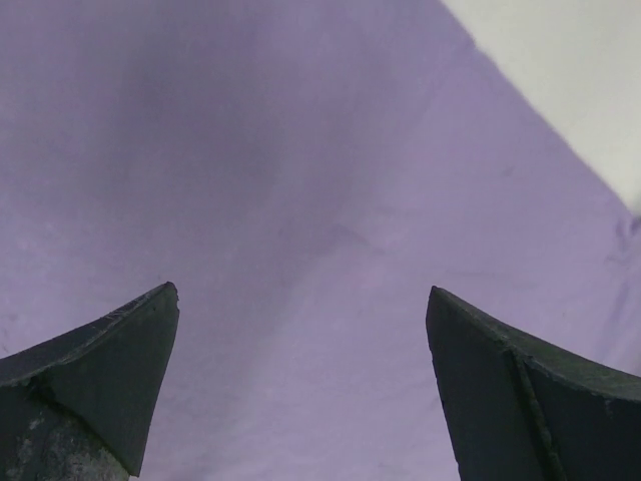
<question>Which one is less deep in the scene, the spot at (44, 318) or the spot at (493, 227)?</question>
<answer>spot at (44, 318)</answer>
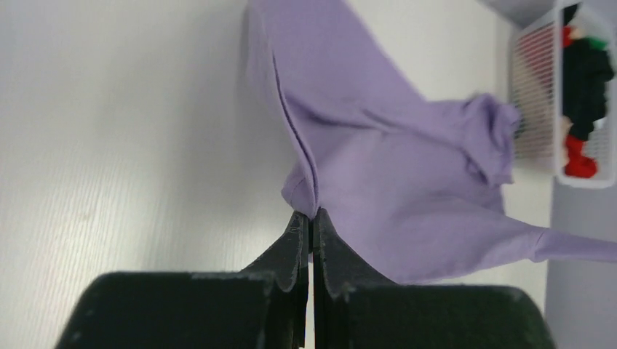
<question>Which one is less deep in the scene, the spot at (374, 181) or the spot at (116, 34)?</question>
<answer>spot at (116, 34)</answer>
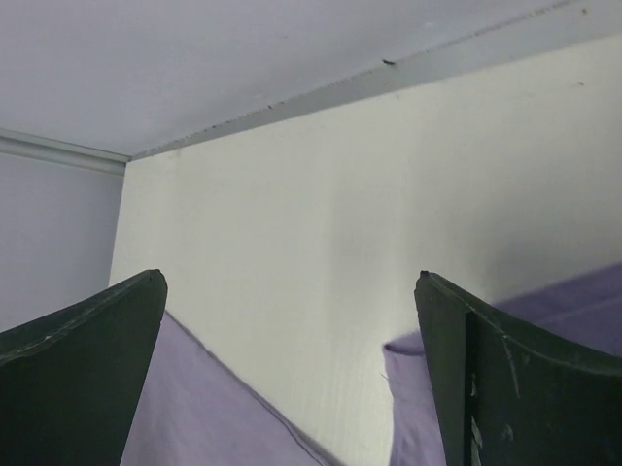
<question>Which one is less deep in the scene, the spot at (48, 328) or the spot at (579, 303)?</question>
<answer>spot at (48, 328)</answer>
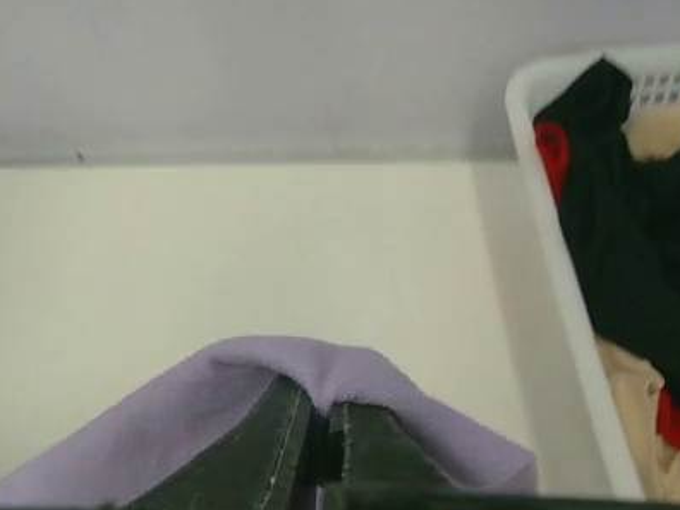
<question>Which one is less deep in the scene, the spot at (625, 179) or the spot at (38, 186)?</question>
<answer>spot at (625, 179)</answer>
